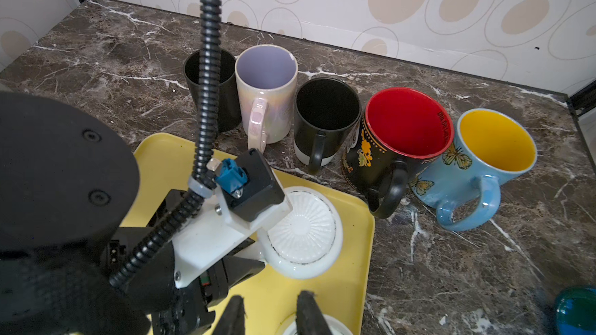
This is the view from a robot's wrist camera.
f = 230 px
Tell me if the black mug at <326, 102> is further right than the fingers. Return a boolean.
True
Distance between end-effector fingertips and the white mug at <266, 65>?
About 32.2 centimeters
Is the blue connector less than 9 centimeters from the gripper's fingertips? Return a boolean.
True
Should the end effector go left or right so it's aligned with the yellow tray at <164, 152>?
Left
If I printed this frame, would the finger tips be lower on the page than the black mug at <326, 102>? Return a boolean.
True
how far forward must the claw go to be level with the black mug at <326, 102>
About 28.9 centimeters
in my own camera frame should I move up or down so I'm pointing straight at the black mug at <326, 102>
Up
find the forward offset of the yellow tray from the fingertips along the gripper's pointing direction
About 29.2 centimeters
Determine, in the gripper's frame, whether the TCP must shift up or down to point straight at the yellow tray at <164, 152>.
Down
